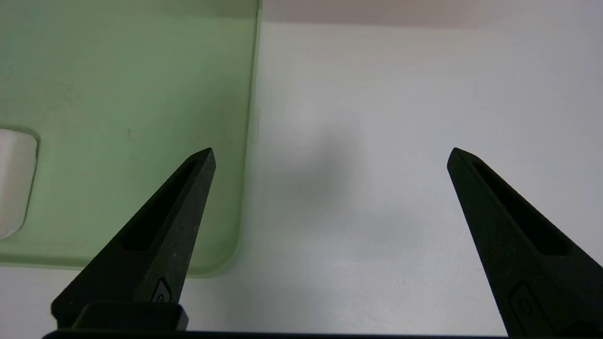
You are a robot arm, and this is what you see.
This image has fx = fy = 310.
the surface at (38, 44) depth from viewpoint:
27.8 cm
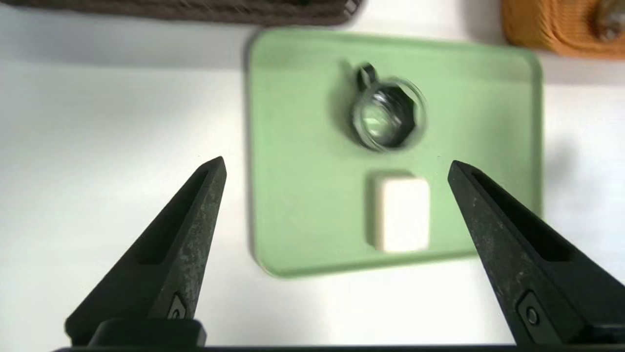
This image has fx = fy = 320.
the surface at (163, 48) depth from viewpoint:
31.7 cm
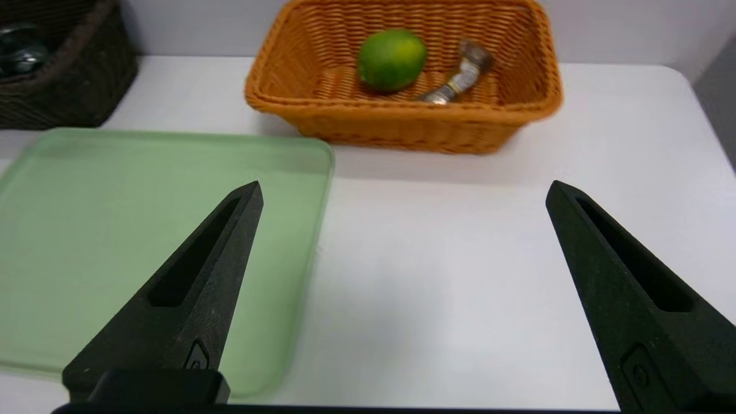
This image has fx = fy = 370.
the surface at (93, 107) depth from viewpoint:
44.9 cm
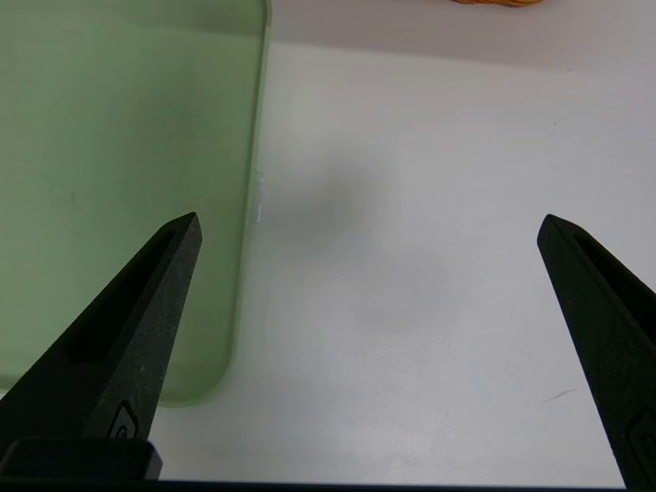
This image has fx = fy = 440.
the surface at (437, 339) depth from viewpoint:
26.9 cm
